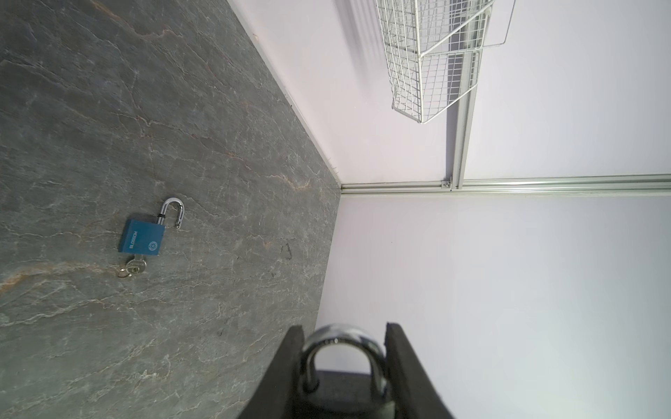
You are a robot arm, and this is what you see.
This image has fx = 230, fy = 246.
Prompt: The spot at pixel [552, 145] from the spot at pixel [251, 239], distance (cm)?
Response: Straight line: 72.5 cm.

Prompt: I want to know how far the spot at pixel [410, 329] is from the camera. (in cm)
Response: Depth: 66.1 cm.

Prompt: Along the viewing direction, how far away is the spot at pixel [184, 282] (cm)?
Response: I'd estimate 32.7 cm.

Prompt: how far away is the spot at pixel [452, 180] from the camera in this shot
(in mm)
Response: The depth is 739 mm.

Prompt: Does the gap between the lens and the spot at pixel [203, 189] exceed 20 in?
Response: no

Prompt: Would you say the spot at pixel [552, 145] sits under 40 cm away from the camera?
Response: no

